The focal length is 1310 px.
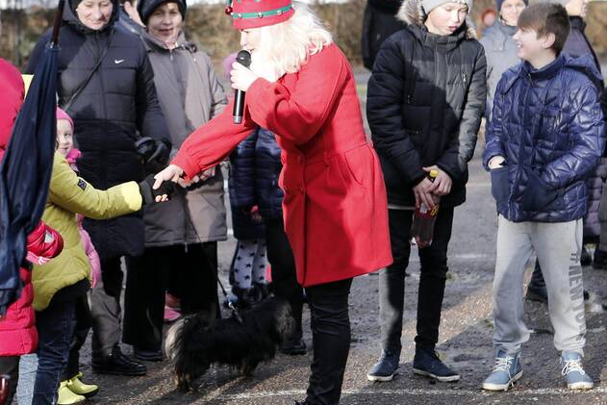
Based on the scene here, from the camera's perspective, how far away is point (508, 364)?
6.94 meters

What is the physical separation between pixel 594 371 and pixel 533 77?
168cm

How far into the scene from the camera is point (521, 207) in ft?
22.3

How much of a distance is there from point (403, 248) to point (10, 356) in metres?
2.59

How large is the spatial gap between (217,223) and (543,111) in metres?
2.08

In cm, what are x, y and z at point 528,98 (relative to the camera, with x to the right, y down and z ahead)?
(116, -53, 682)

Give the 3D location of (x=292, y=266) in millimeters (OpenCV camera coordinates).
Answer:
(-62, 378, 7666)

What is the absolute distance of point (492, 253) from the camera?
10705mm

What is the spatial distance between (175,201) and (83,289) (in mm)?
1891

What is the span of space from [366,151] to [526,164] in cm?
134

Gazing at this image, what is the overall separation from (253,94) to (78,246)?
1.08 m

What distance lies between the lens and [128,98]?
23.8 feet

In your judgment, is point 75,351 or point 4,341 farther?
point 75,351

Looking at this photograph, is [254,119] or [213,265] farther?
[213,265]

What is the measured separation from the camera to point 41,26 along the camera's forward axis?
3214 centimetres

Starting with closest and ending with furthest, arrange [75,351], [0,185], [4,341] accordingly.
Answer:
[0,185] < [4,341] < [75,351]

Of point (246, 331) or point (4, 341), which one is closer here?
point (4, 341)

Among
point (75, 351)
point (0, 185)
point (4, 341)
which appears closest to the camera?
point (0, 185)

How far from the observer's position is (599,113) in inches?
264

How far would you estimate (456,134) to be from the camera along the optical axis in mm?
7006

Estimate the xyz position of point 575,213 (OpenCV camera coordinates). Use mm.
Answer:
(1390, 55, 6784)

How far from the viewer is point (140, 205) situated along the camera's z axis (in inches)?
226

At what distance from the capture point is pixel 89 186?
567cm
